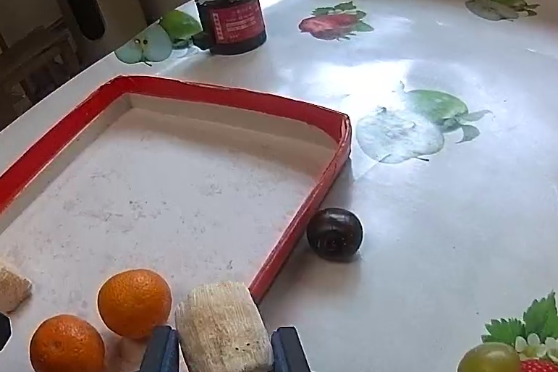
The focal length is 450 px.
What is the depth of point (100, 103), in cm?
34.4
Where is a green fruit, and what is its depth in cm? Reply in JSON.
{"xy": [488, 368], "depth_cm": 14.8}
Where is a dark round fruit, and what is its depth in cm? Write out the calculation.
Pixel: (331, 231)
Edges: (306, 234), (362, 234)
Span in pixels = 362 - 306 = 56 px
Actual span ≈ 2.8 cm
Depth = focal length × actual span / span in pixels = 450 × 2.8 / 56 = 22.5 cm
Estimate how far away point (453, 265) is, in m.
0.203
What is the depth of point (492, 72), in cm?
29.6
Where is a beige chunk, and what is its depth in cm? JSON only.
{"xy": [227, 348], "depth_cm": 11.2}
